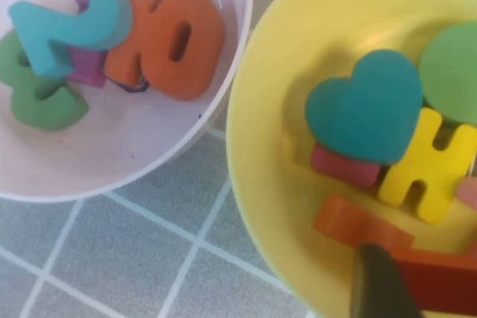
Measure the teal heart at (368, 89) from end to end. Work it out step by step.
Real span ≈ 3.4 cm
Edges: (347, 156), (382, 50)
Span in pixels = sqrt((382 - 347)^2 + (156 - 50)^2) = 112 px
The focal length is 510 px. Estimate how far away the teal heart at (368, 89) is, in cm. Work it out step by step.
Distance from the camera = focal length * real span / span in pixels = 510 * 3.4 / 112 = 15.5 cm
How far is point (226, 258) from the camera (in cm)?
18.7
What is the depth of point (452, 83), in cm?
16.7
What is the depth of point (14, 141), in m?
0.186
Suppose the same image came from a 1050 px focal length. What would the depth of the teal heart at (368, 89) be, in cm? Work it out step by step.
Distance from the camera = focal length * real span / span in pixels = 1050 * 3.4 / 112 = 31.9 cm
